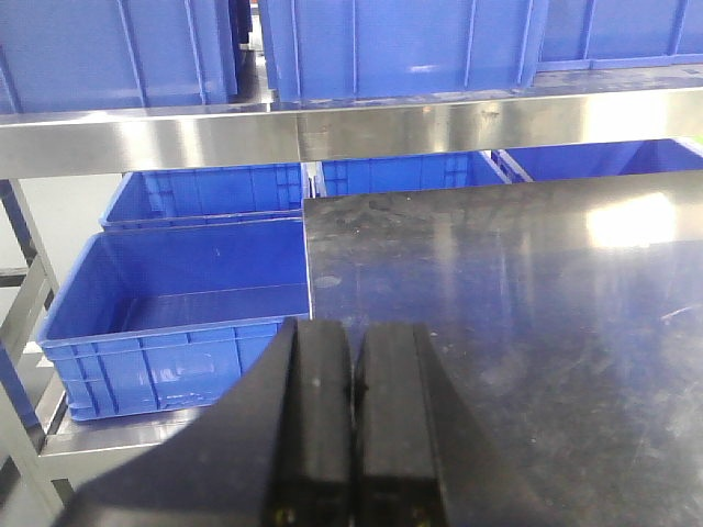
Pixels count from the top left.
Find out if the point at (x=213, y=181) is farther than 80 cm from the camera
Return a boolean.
True
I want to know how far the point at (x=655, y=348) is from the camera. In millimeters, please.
Close to 396 mm.
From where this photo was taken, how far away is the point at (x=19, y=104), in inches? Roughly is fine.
Somewhere near 23 in.
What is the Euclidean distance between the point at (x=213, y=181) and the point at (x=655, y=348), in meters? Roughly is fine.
1.16 m
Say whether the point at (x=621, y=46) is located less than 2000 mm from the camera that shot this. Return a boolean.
True
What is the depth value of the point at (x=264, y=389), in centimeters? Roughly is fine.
It's 9 cm away.
